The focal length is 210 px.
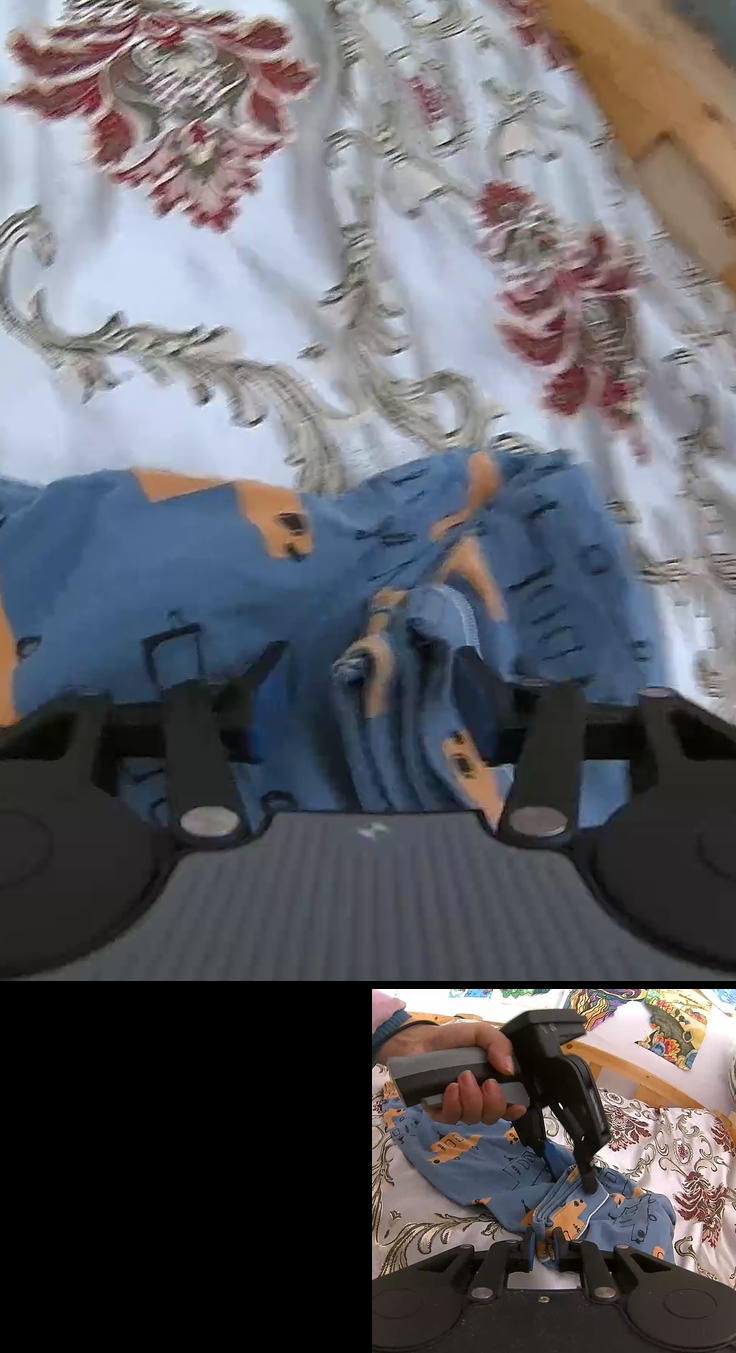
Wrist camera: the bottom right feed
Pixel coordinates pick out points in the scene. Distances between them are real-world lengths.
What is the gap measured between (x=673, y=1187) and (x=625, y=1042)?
1.882ft

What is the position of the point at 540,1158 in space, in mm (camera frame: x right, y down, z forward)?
(-17, -16, 261)

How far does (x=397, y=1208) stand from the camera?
14.1cm

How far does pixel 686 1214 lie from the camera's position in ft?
0.893

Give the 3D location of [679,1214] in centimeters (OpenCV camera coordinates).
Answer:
(19.2, 6.3, 27.1)

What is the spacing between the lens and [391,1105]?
228 millimetres

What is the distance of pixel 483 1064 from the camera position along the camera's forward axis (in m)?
0.151

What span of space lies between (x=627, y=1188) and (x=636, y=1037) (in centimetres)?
65.0

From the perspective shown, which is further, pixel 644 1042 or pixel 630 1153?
pixel 644 1042

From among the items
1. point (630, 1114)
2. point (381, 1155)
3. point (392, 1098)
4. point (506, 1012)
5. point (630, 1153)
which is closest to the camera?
point (381, 1155)

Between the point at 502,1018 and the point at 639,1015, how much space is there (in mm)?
526

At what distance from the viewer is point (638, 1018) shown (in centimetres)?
56.0

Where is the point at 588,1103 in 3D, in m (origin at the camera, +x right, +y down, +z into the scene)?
(0.027, -0.053, 0.155)

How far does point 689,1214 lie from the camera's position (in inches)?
10.78

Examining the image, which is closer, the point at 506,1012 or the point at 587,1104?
the point at 587,1104

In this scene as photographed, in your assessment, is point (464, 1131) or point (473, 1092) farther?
point (464, 1131)

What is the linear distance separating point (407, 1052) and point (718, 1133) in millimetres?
666

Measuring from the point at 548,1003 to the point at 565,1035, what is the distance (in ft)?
2.228

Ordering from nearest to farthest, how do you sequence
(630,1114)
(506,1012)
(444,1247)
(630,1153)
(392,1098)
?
(444,1247), (392,1098), (630,1153), (630,1114), (506,1012)

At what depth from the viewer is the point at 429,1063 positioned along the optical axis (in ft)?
0.400

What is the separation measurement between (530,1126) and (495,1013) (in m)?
0.751

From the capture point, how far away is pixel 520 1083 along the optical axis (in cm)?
17.9

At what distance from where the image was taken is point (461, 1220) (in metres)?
0.159
